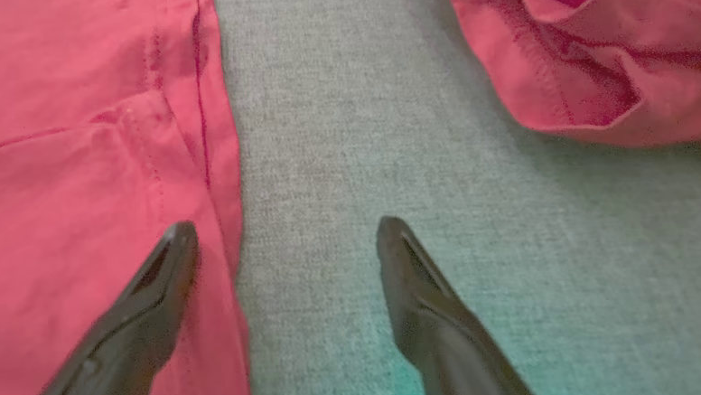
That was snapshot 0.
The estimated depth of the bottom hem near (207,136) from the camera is 12.8 centimetres.
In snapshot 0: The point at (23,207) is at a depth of 10.8 centimetres.
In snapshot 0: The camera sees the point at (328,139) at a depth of 13.8 centimetres.
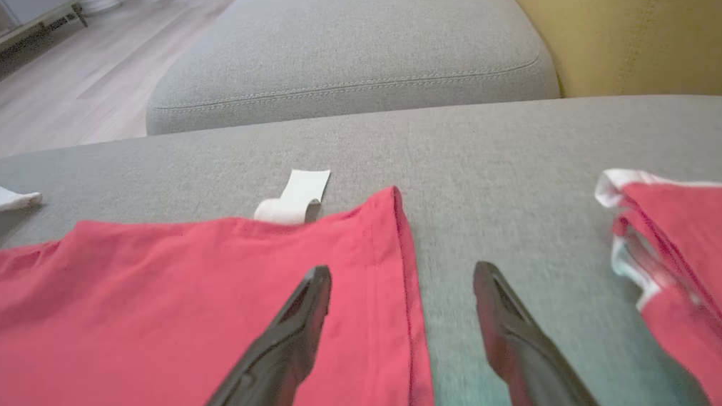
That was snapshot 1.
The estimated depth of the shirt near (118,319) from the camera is 16.2 centimetres.
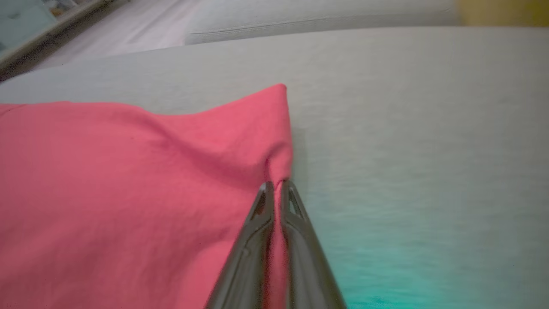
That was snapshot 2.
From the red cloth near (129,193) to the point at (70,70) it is 32.3 centimetres.
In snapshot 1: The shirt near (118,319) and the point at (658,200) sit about 23.0 centimetres from each other.
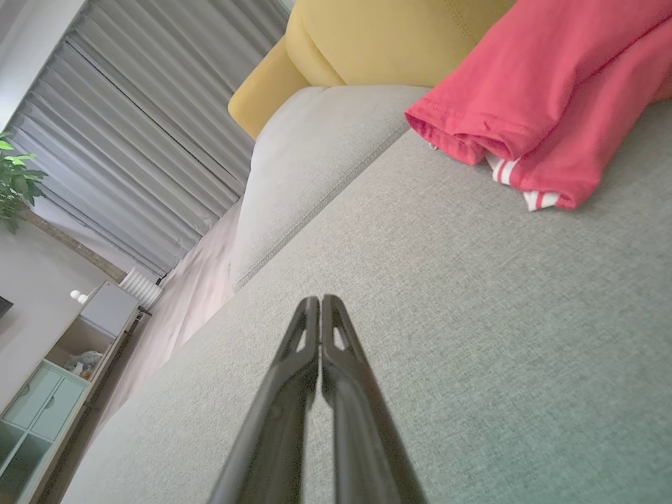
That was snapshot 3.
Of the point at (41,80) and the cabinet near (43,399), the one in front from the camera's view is the cabinet near (43,399).
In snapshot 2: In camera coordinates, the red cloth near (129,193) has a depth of 11.2 centimetres.
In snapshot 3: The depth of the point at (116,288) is 287.0 centimetres.
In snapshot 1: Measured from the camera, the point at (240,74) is 47.2 centimetres away.
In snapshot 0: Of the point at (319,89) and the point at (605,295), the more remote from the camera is the point at (319,89).
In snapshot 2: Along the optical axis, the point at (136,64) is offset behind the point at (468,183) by 15.2 centimetres.
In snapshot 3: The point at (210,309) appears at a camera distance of 187.9 centimetres.
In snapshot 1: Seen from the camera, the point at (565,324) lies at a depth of 12.6 centimetres.
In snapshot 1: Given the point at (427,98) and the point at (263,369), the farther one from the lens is the point at (427,98).
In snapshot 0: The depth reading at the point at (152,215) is 10.8 centimetres.
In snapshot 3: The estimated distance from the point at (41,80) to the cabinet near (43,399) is 291.5 centimetres.
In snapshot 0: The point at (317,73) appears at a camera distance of 15.4 centimetres.
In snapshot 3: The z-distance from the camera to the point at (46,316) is 252.2 centimetres.
